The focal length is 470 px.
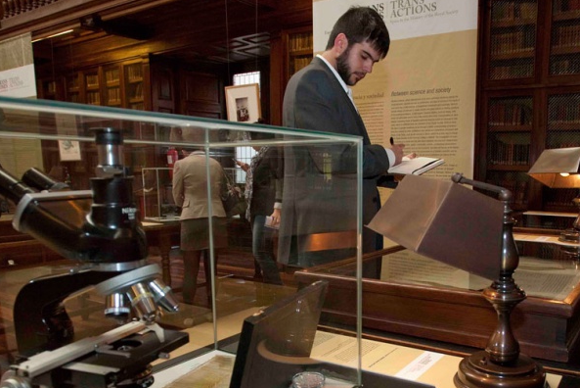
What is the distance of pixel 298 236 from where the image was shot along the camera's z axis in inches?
61.2

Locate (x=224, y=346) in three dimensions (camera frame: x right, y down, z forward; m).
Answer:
(-0.17, 0.40, 1.21)

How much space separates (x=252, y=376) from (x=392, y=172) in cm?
109

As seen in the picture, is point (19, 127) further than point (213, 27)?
No

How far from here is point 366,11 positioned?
1707 mm

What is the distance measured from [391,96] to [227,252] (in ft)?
5.51

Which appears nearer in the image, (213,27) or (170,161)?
(170,161)

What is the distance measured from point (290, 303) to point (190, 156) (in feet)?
1.62

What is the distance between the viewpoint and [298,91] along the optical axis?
5.20ft

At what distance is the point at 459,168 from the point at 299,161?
6.11 feet

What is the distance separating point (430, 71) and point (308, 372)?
2.37 meters

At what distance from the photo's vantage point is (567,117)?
12.3 ft

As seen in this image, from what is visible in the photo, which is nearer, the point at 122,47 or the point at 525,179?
the point at 525,179

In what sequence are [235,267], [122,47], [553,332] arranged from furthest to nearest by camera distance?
[122,47]
[235,267]
[553,332]

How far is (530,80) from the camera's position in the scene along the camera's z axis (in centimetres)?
382

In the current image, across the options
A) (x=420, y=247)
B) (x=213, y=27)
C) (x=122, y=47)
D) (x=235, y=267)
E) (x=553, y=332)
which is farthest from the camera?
(x=122, y=47)

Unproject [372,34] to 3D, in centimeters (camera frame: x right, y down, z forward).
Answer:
(30, -58, 170)

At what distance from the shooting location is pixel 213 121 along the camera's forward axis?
701mm

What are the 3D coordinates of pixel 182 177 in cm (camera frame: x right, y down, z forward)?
(-32, -5, 139)

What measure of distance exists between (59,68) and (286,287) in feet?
20.8

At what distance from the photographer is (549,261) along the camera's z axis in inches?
70.6

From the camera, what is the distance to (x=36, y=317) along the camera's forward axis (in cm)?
64

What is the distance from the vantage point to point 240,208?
2105 mm
